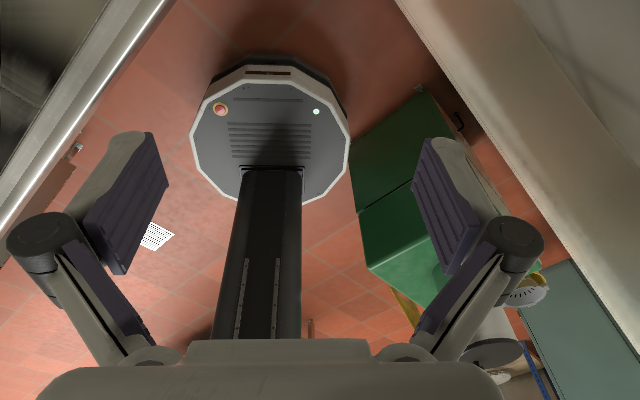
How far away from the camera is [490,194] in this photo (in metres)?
0.99

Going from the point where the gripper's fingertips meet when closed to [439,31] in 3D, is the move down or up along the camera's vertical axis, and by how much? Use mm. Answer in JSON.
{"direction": "up", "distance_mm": 21}

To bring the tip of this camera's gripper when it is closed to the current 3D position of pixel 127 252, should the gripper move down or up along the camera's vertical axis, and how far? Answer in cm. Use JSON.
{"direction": "down", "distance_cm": 3.1}

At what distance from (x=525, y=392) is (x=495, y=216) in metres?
3.86

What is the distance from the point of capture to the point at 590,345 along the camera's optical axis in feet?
6.16

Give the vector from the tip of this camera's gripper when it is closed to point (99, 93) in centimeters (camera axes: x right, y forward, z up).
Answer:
(-24.1, 27.0, 10.7)

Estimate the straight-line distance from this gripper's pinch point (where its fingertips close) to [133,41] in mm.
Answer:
330

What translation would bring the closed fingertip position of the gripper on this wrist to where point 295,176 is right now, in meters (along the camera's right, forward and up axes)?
(-0.077, 1.133, 0.069)

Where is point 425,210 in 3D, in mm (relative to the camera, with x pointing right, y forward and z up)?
(38, 128, -4)

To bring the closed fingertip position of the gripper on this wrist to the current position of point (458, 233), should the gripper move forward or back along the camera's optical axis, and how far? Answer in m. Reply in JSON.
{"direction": "back", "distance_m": 0.032}

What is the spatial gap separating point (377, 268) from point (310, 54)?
785 millimetres

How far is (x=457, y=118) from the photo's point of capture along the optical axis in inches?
58.03

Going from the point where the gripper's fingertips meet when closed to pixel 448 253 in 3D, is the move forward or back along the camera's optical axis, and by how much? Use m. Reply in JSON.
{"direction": "back", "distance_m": 0.026}

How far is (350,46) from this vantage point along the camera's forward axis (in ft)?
4.13

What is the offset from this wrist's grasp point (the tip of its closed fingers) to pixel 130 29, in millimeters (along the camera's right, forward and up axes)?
(-181, 223, 157)

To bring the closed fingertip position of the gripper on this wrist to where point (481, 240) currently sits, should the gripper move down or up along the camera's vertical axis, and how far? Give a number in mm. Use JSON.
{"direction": "down", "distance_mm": 26}

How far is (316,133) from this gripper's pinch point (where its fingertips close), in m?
1.09

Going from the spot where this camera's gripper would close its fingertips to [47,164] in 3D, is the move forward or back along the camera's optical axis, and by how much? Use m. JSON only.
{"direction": "forward", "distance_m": 0.333}

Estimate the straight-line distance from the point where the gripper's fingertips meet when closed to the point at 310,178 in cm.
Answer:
120.2

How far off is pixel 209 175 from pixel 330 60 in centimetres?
61.1
